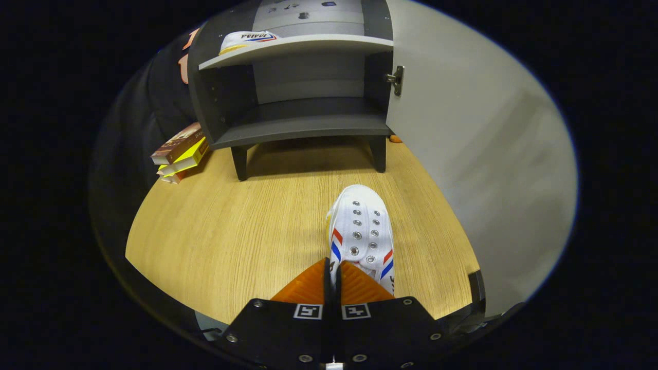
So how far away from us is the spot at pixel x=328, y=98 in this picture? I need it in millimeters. About 409 millimeters from the camera.
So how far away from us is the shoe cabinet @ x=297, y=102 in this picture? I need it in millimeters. About 384 millimeters from the camera.
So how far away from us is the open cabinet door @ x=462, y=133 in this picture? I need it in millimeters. About 113 millimeters from the camera.
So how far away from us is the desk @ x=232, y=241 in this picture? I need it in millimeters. About 230 millimeters from the camera.
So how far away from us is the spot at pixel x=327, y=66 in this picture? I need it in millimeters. About 336 millimeters from the camera.
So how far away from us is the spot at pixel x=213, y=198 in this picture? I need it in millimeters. About 288 millimeters from the camera.
